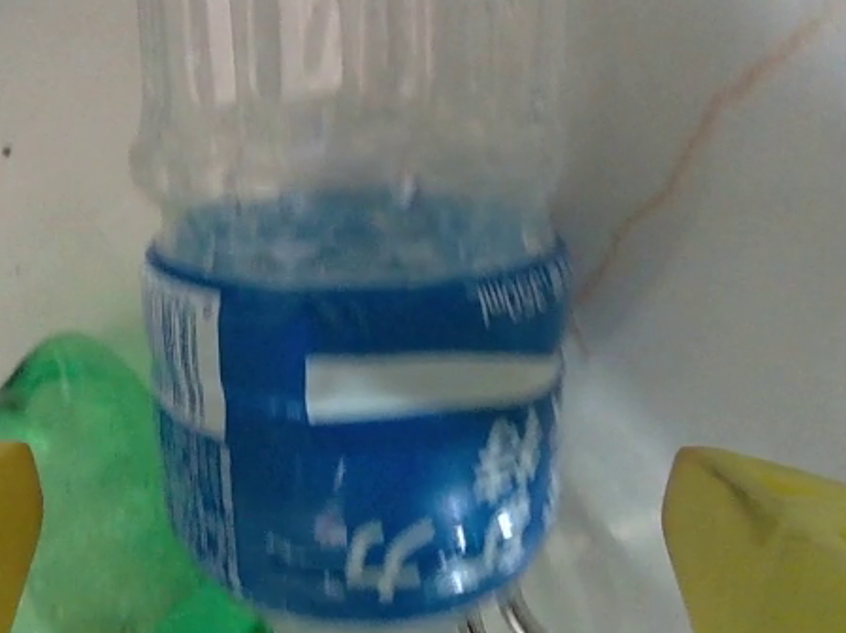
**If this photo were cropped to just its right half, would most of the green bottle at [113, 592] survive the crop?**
No.

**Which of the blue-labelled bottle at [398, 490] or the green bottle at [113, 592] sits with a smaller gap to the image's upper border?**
The blue-labelled bottle.

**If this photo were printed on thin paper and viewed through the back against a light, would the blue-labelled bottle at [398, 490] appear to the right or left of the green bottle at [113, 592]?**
Left.

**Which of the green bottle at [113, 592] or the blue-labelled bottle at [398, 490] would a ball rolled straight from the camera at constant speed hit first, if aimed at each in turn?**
The blue-labelled bottle.

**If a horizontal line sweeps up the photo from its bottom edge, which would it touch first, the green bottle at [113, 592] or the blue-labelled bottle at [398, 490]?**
The green bottle.

